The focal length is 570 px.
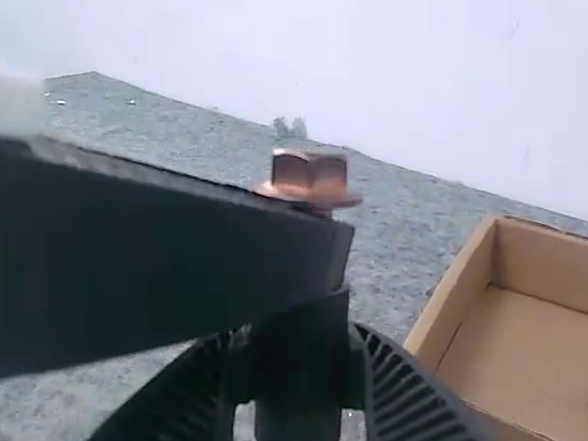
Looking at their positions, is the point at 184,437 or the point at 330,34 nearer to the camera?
the point at 184,437

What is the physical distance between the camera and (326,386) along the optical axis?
0.386 feet

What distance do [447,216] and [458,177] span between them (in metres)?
0.071

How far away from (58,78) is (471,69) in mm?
445

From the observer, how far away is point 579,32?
372 millimetres

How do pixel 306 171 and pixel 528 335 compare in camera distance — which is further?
pixel 528 335

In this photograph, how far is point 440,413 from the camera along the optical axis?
0.091 meters

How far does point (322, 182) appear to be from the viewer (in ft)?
0.371

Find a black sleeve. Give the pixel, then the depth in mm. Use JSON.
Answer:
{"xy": [300, 393], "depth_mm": 116}

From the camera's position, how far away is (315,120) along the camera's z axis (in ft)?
1.698

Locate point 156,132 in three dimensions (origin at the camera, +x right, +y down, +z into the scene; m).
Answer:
(-0.119, -0.076, 0.504)

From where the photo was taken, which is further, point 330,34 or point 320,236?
point 330,34

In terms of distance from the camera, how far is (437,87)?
0.441m

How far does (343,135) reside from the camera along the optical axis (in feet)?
1.656

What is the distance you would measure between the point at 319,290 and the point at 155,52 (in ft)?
1.810

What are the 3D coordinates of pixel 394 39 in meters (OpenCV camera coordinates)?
(0.081, -0.146, 0.451)

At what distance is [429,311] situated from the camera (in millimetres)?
220

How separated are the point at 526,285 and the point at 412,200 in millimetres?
131
